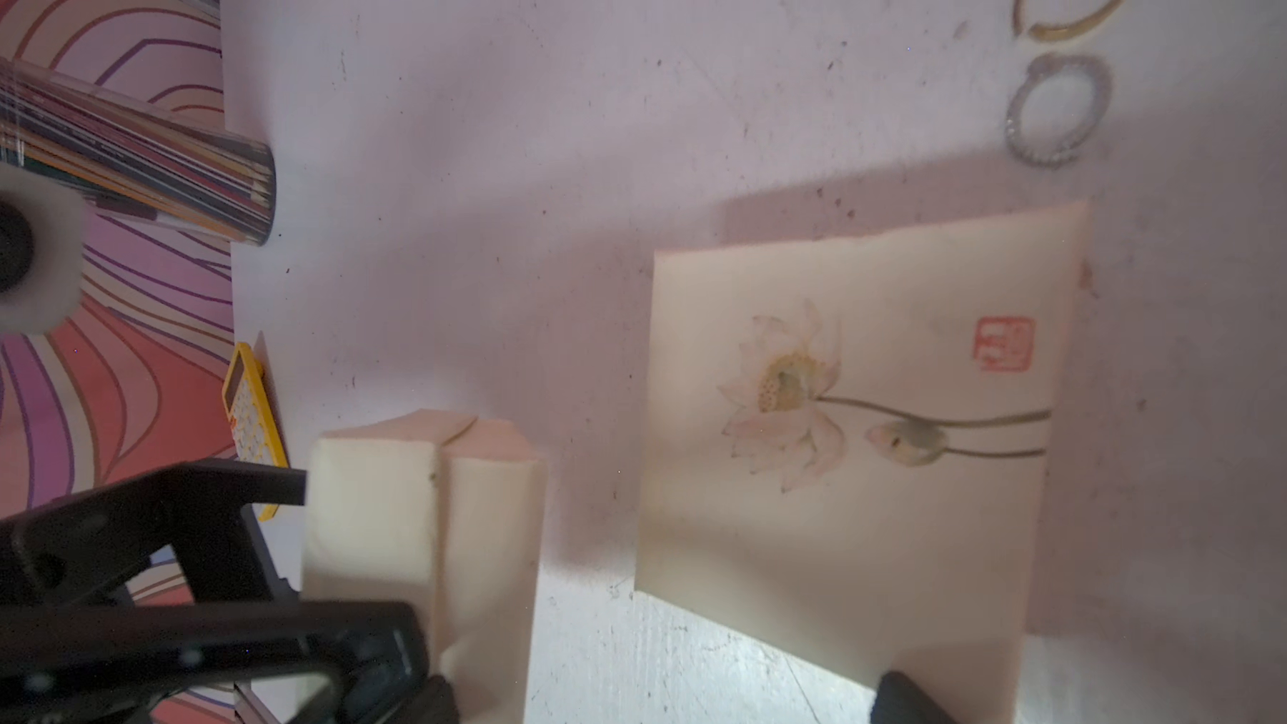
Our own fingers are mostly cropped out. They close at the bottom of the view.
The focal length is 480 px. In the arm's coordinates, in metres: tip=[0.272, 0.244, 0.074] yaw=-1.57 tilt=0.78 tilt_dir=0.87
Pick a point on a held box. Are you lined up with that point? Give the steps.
Held box: at (424, 519)
Spot straight below the gripper: (800, 607)
Error right in the image ~ -0.040 m
Error up in the image ~ 0.033 m
Image right, in the arm's axes = (cos(yaw), sin(yaw)) = (cos(-1.57), sin(-1.57)) = (0.001, -1.000)
Image up, in the arm's axes = (-sin(yaw), cos(yaw)) = (1.000, 0.001)
Move = error right * image right + error up * image up = -0.040 * (0.001, -1.000) + 0.033 * (1.000, 0.001) = (0.033, 0.040) m
New position = tip + move = (0.272, 0.244) + (0.033, 0.040) = (0.305, 0.284) m
Length of the move = sqrt(0.033**2 + 0.040**2) = 0.052 m
Lined up (within 0.02 m)? 0.052 >= 0.02, so no
